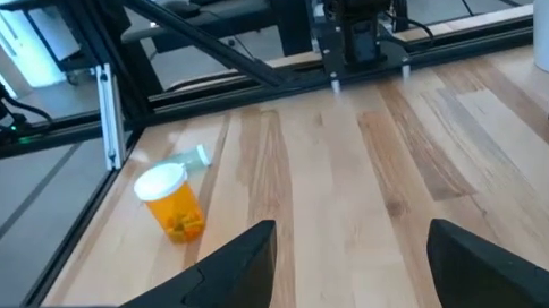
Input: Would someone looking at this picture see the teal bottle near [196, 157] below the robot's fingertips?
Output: No.
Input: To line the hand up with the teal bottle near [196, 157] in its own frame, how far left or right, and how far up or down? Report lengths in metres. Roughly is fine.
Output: Aligning the claw with the teal bottle near [196, 157] in the gripper's own frame takes 0.16 m to the left and 0.08 m down.
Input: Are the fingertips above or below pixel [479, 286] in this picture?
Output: In the picture, the fingertips are above pixel [479, 286].
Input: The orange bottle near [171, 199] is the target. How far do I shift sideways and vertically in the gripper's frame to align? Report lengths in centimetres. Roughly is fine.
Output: It's 14 cm to the left and 8 cm down.
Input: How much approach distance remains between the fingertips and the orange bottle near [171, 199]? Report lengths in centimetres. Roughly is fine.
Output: 20 cm from the fingertips.
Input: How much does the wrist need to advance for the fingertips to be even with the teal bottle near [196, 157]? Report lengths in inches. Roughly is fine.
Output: Estimated 13 in.
